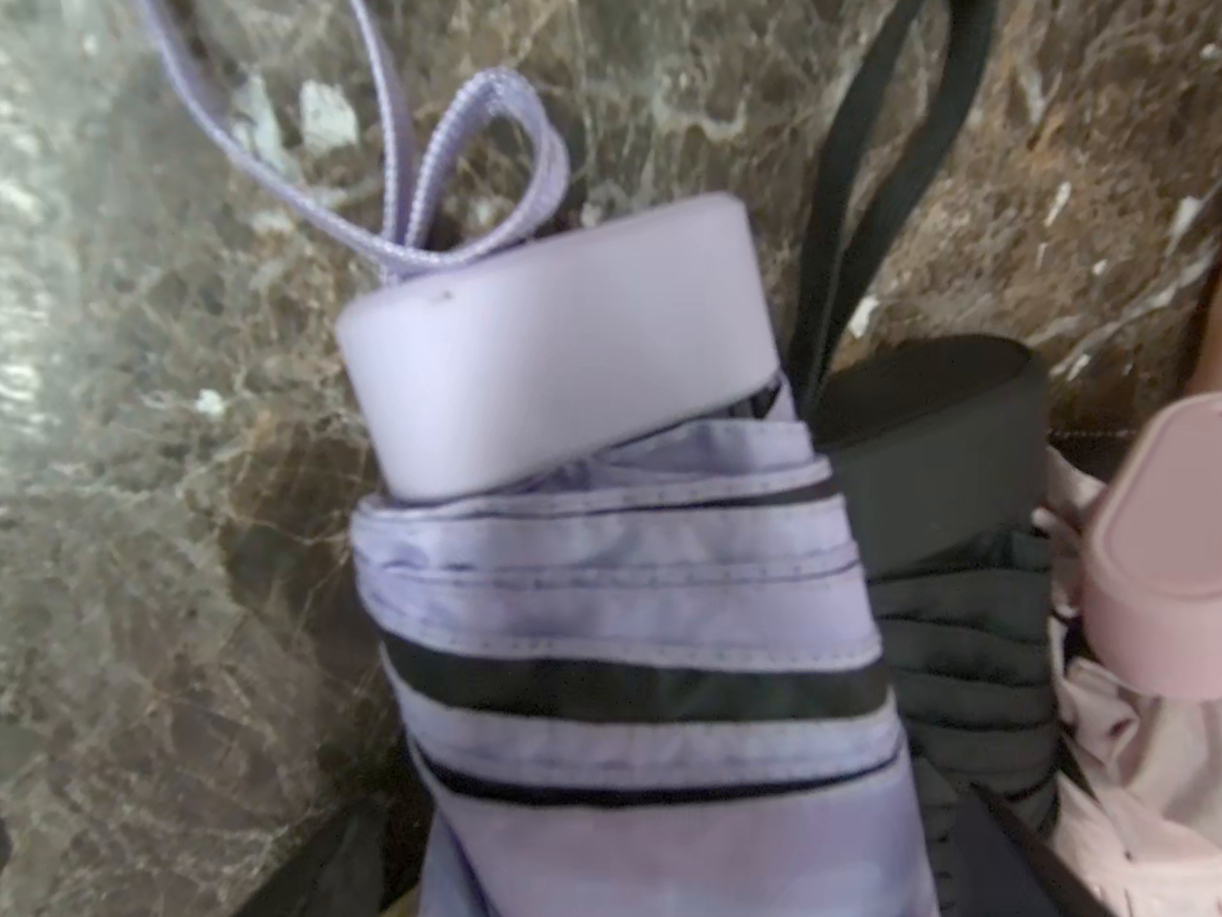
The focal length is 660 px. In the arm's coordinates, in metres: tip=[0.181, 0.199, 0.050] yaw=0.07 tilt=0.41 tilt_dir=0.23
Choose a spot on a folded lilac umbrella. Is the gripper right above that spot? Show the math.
Folded lilac umbrella: at (637, 667)
Going straight down, the gripper lands at: (669, 845)
Offset right in the picture ≈ -0.006 m
Offset up in the picture ≈ 0.032 m
Picture right, in the arm's axes = (cos(yaw), sin(yaw)) = (cos(0.07), sin(0.07)) = (0.998, 0.070)
Picture up, in the arm's axes = (-sin(yaw), cos(yaw)) = (-0.070, 0.998)
Move = offset right × picture right + offset up × picture up = -0.006 × (0.998, 0.070) + 0.032 × (-0.070, 0.998) = (-0.008, 0.032) m
Target = tip + move = (0.181, 0.199) + (-0.008, 0.032) = (0.173, 0.231) m
Distance to move = √((-0.008)² + 0.032²) = 0.033 m
Lined up (within 0.02 m)? 0.033 ≥ 0.02, so no
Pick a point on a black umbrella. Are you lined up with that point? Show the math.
Black umbrella: at (955, 482)
Going straight down, the gripper lands at: (669, 845)
Offset right in the picture ≈ 0.052 m
Offset up in the picture ≈ 0.041 m
Picture right, in the arm's axes = (cos(yaw), sin(yaw)) = (cos(0.07), sin(0.07)) = (0.998, 0.070)
Picture up, in the arm's axes = (-sin(yaw), cos(yaw)) = (-0.070, 0.998)
Move = offset right × picture right + offset up × picture up = 0.052 × (0.998, 0.070) + 0.041 × (-0.070, 0.998) = (0.049, 0.045) m
Target = tip + move = (0.181, 0.199) + (0.049, 0.045) = (0.230, 0.244) m
Distance to move = √(0.049² + 0.045²) = 0.067 m
Lined up (within 0.02 m)? 0.067 ≥ 0.02, so no
